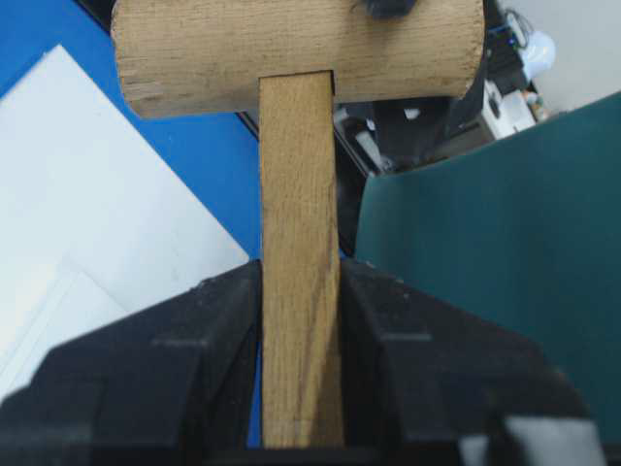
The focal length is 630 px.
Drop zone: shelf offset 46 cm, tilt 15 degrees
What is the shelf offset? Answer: 46 cm
Could you check which is nearer to the camera, the point at [299, 174] or pixel [43, 109]? Answer: point at [299, 174]
Say which is more distant from the camera: pixel [603, 43] or pixel [190, 156]. Answer: pixel [603, 43]
What's the camera depth reading for pixel [142, 247], in mm? No need to be exact. Digits only. Answer: 429
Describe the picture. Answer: A gripper's dark fingers are around a T-shaped wooden object, with blue, white and dark green surfaces behind it.
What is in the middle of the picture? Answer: It is a long, narrow wooden piece with a light brown grain.
Using depth, how far is the point at [299, 174] from pixel [67, 275], in mm? No need to be exact. Digits only. Answer: 260
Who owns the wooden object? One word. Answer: Unknown.
